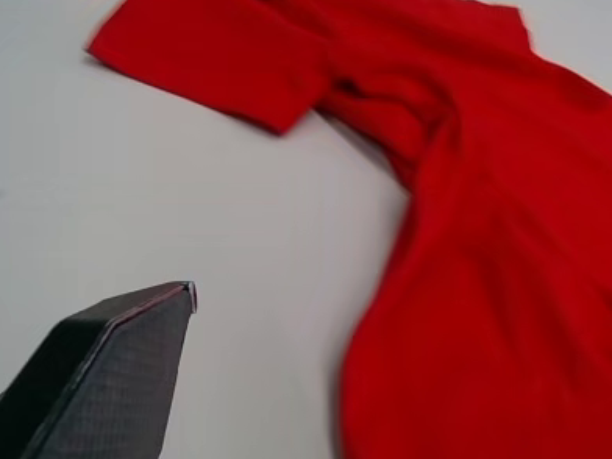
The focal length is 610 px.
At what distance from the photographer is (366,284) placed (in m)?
0.238

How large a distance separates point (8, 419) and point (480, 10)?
1.612 feet

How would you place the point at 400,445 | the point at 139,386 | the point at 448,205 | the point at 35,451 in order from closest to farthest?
the point at 35,451 → the point at 139,386 → the point at 400,445 → the point at 448,205

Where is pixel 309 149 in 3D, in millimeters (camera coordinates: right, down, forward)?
(3, -40, 312)

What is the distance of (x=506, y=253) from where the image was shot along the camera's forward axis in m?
0.252

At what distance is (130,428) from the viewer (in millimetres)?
79

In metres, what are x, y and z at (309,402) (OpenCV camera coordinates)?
(0.001, 0.054, 0.191)

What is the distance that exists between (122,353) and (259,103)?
0.256 m

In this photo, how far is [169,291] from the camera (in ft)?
0.319

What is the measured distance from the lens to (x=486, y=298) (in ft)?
0.758

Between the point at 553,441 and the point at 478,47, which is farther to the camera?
the point at 478,47

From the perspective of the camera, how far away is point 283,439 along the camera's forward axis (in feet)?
0.590

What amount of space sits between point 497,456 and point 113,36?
0.292 m

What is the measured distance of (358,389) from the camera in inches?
7.56

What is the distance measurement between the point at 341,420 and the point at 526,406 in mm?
62

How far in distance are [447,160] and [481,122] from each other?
6.8 cm

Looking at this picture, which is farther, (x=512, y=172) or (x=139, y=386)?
(x=512, y=172)

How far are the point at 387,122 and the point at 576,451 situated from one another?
0.181 metres

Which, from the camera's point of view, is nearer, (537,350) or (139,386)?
(139,386)

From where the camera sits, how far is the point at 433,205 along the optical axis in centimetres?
26.3

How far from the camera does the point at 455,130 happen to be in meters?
0.301

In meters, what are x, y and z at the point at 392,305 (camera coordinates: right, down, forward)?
(0.032, 0.028, 0.223)

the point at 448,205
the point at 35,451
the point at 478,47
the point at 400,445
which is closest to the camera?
the point at 35,451
